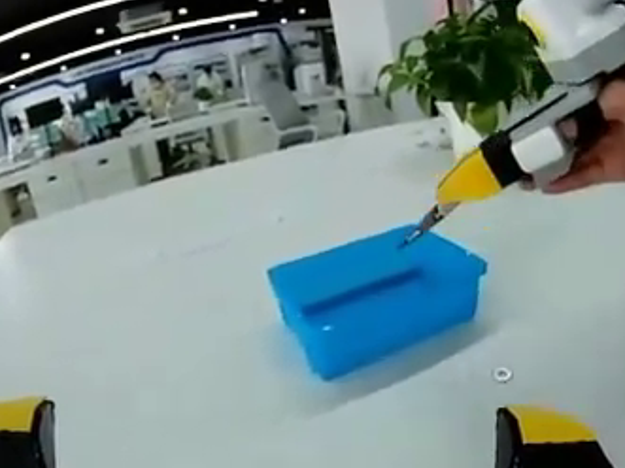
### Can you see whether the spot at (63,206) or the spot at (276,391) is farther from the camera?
The spot at (63,206).

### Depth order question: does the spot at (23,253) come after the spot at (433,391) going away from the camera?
Yes.

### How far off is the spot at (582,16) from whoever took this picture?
171 mm.

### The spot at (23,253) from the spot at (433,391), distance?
840 mm.

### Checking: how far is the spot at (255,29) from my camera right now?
4877 mm.

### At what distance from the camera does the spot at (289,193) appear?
769 mm.

